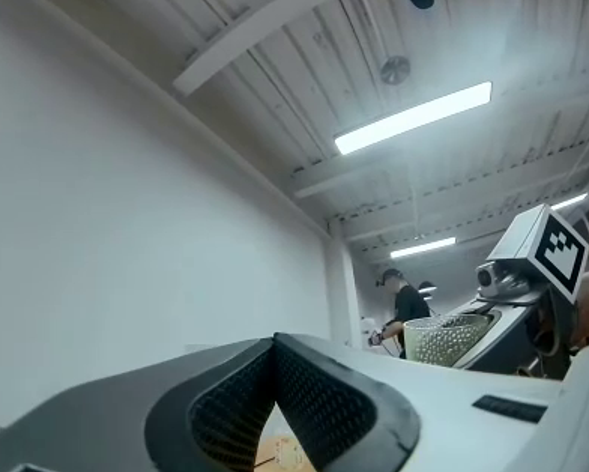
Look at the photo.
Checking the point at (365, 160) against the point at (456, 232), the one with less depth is the point at (365, 160).
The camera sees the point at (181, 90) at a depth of 1.18 m.
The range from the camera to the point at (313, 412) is 0.08 m.
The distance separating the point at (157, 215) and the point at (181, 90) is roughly 0.83 m.
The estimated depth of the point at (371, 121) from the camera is 1.24 m.
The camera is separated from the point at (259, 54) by 1.24 m.
